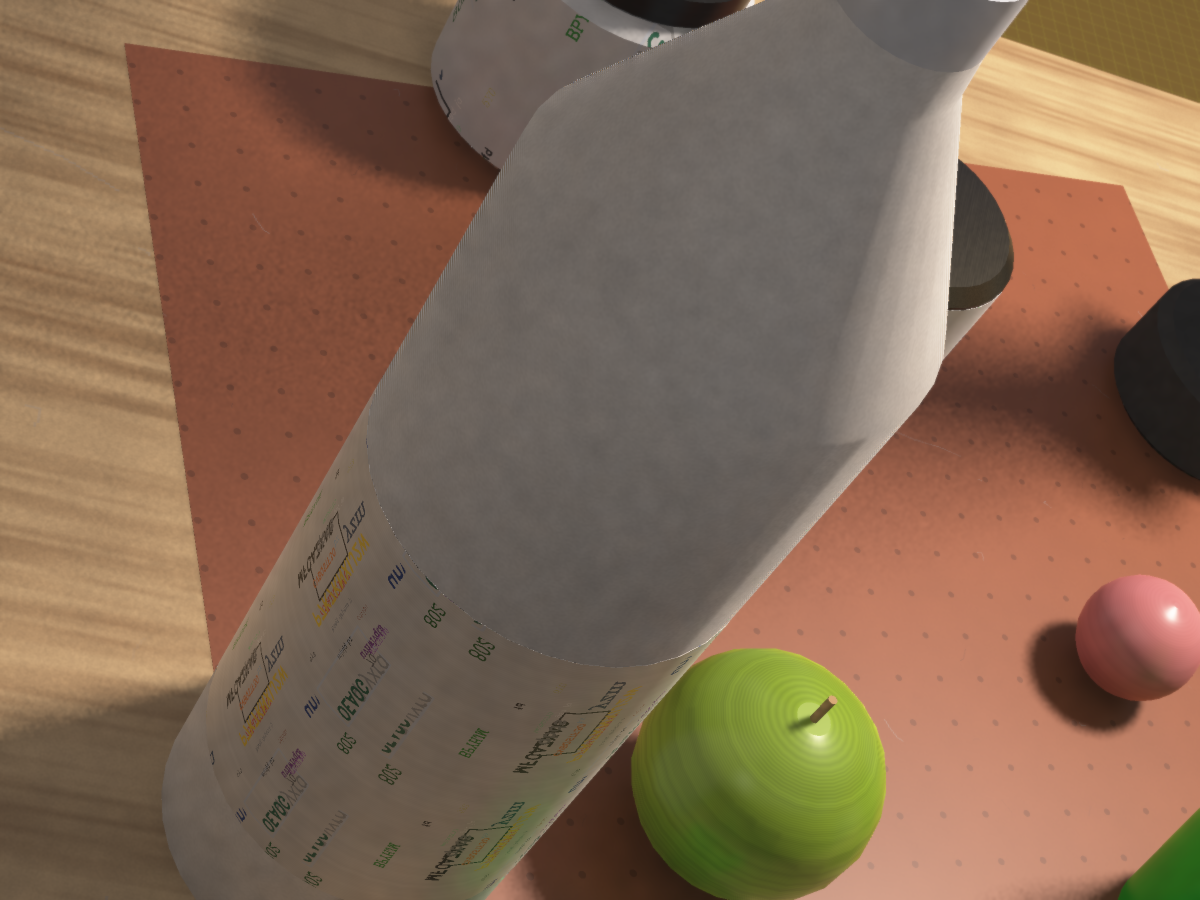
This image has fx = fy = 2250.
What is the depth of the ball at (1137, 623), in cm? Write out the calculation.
Physical span ≈ 3.9 cm
Edge pixels: (1137, 575), (1137, 700)
Span in pixels = 700 − 575 = 125 px
Distance from the camera = focal length × physical span / span in pixels = 2250 × 3.9 / 125 = 70.2 cm
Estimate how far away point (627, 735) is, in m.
0.490
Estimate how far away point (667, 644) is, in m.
0.441
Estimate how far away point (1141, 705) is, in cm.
72.3
